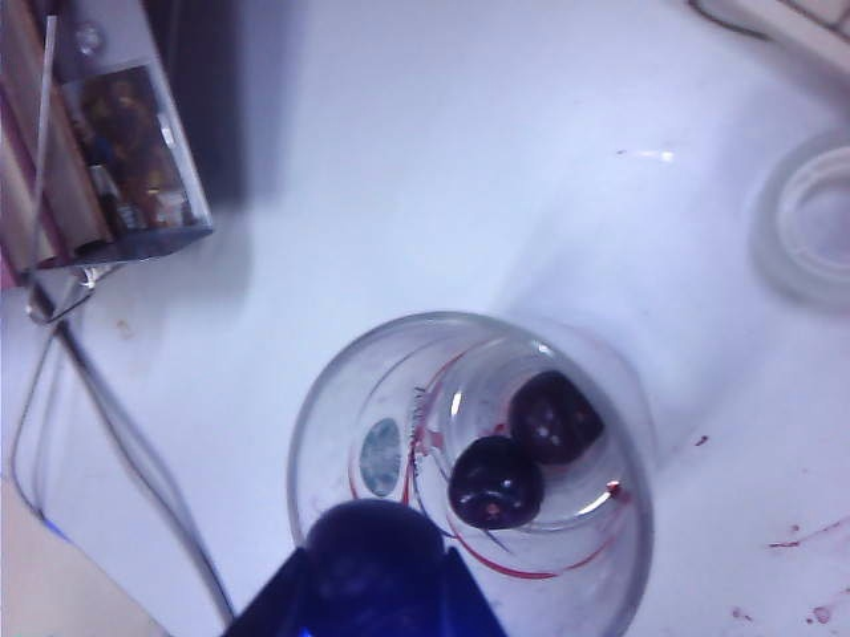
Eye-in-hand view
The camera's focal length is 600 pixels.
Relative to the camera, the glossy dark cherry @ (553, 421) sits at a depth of 17.6 centimeters.
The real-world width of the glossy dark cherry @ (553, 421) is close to 2.5 centimeters.
